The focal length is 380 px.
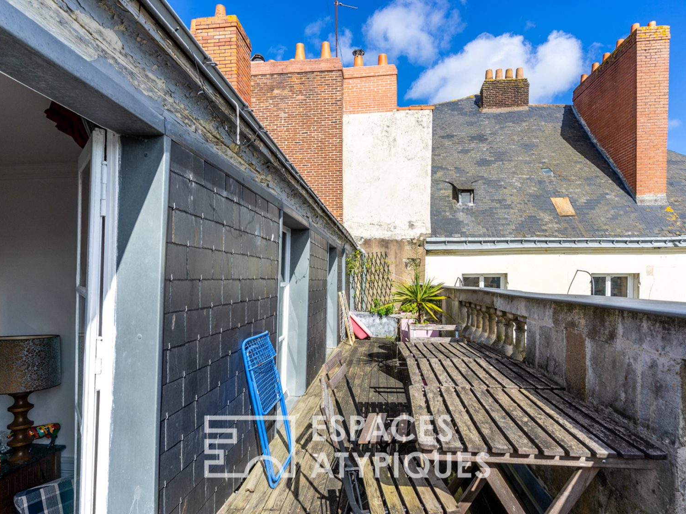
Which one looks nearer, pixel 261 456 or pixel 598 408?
pixel 598 408

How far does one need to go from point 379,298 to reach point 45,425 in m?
7.95

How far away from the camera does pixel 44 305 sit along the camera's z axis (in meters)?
3.10

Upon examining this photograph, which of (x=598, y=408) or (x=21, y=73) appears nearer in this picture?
(x=21, y=73)

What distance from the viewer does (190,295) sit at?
194cm

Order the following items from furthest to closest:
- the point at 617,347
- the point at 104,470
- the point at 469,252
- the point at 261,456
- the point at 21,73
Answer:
the point at 469,252 > the point at 261,456 > the point at 617,347 > the point at 104,470 > the point at 21,73

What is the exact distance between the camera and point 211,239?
2171 millimetres

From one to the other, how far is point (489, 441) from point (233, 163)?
7.00 ft

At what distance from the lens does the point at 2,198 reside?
122 inches

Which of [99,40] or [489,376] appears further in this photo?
[489,376]

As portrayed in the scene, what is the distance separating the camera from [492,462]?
5.45 ft

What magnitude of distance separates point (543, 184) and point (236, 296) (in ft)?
36.8

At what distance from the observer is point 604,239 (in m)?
9.41

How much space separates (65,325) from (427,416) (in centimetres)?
290

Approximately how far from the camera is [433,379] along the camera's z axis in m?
2.64

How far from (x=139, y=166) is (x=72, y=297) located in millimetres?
2012

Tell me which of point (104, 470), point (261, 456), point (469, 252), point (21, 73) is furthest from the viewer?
point (469, 252)

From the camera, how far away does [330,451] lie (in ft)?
10.9

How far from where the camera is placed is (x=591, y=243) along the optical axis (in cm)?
946

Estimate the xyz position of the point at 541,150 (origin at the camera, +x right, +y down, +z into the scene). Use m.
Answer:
(6.49, -3.49, 12.27)

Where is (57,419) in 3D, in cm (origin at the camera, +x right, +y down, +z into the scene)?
(-226, 129, 302)

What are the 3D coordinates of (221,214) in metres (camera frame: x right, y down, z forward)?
(-0.73, -0.26, 2.30)

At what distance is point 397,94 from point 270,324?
922 centimetres
